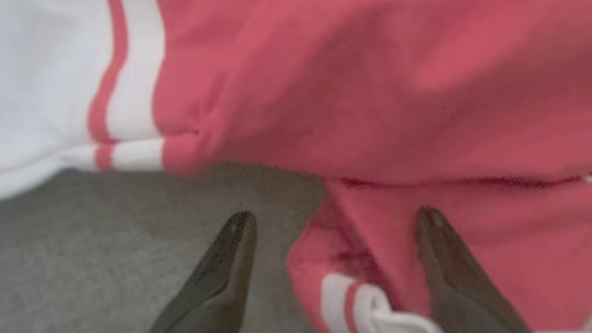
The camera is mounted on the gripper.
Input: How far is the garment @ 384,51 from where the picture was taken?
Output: about 7.9 centimeters
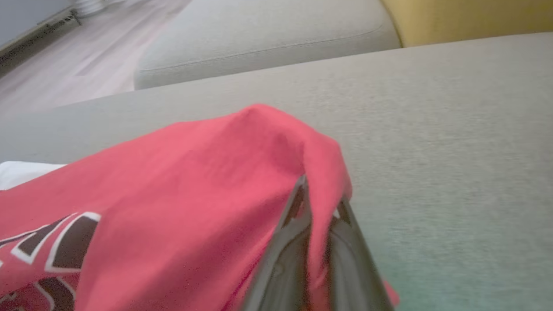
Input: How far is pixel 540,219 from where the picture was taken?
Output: about 14.7 centimeters
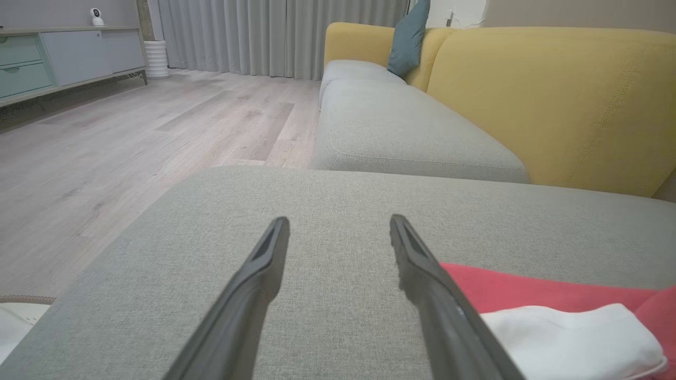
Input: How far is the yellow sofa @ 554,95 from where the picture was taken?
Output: about 65.1 centimeters
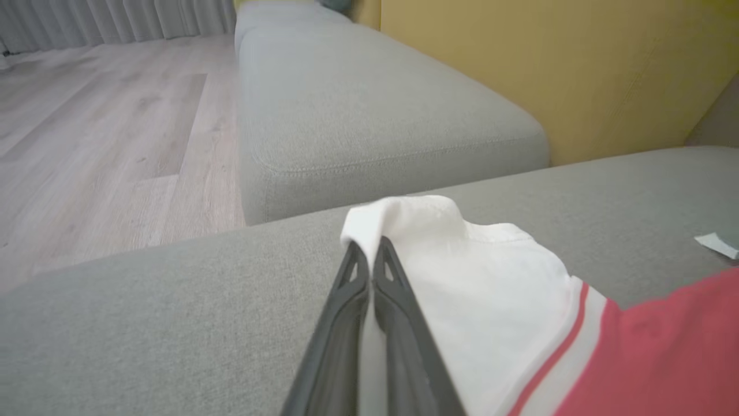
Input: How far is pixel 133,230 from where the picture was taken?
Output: about 75.6 centimeters
